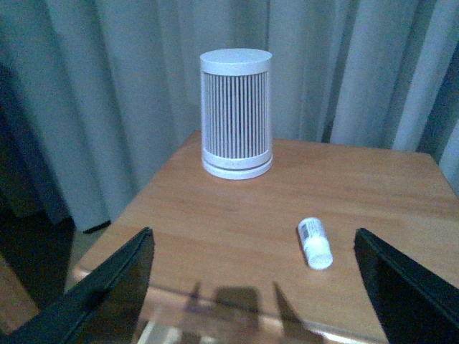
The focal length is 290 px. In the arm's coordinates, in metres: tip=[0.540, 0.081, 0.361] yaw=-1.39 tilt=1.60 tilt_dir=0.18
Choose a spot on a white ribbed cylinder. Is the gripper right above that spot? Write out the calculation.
White ribbed cylinder: at (236, 112)
Spot straight below the gripper: below the picture
Offset right in the picture ≈ -0.002 m
Offset up in the picture ≈ 0.335 m
Picture right, in the arm's axes = (cos(yaw), sin(yaw)) = (cos(-1.39), sin(-1.39)) = (0.180, -0.984)
Picture up, in the arm's axes = (-sin(yaw), cos(yaw)) = (0.984, 0.180)
Move = offset right × picture right + offset up × picture up = -0.002 × (0.180, -0.984) + 0.335 × (0.984, 0.180) = (0.329, 0.062) m
Target = tip + move = (0.540, 0.081) + (0.329, 0.062) = (0.869, 0.143) m
Length of the move = √(0.329² + 0.062²) = 0.335 m
Lined up (within 0.02 m)? 0.335 ≥ 0.02, so no
